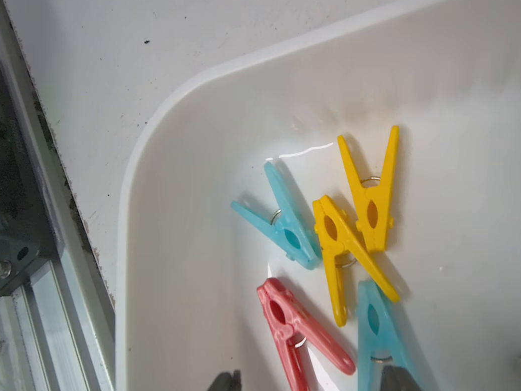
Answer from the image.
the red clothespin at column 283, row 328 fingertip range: 66 mm
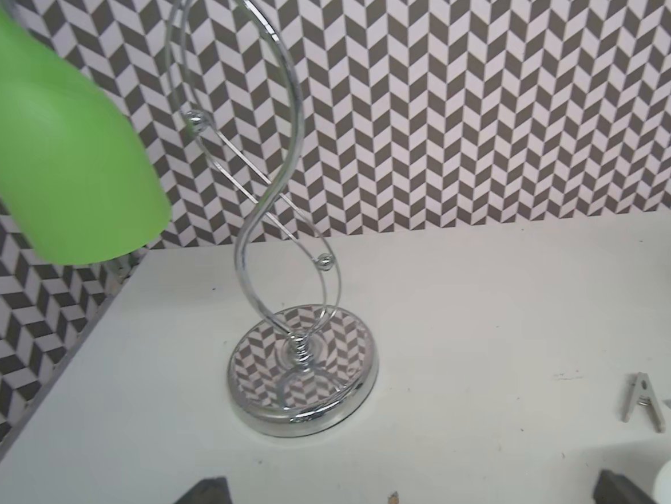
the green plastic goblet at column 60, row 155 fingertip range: 243 mm
